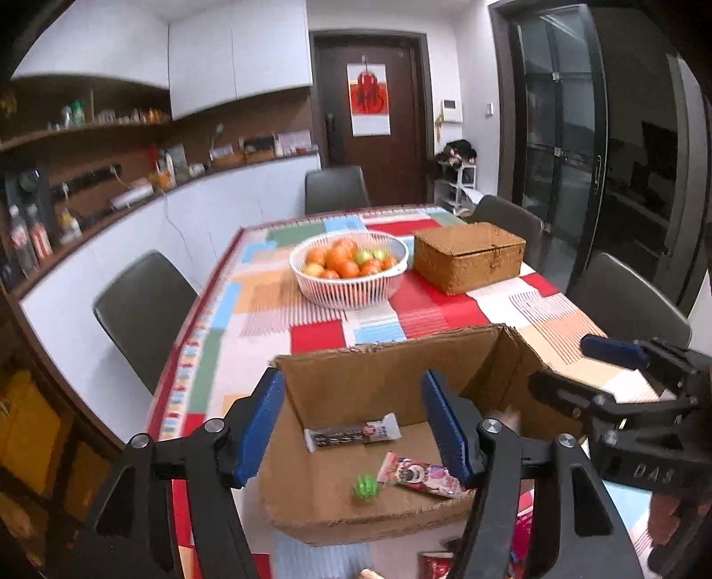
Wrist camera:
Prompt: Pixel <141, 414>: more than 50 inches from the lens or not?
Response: no

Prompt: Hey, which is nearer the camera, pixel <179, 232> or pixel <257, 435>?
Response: pixel <257, 435>

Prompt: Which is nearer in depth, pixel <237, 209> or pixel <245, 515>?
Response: pixel <245, 515>

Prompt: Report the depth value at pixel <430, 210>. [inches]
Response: 42.6 inches

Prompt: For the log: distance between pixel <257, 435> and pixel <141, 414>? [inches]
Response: 45.4 inches

